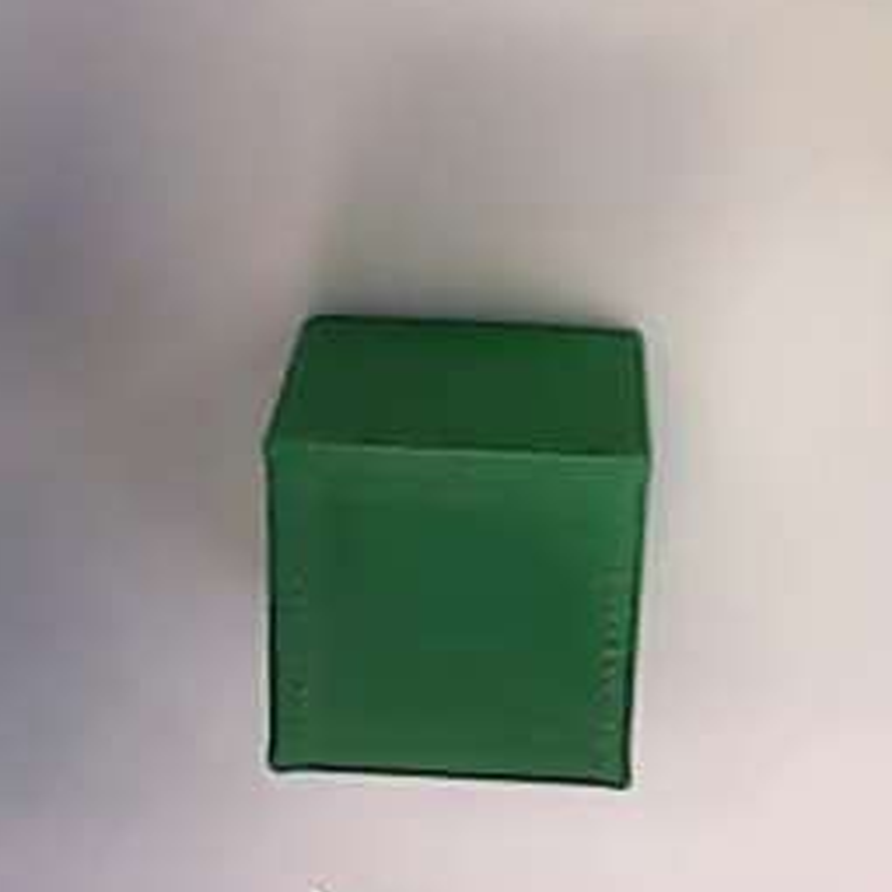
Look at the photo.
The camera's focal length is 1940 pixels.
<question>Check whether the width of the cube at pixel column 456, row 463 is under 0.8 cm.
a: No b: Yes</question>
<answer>a</answer>
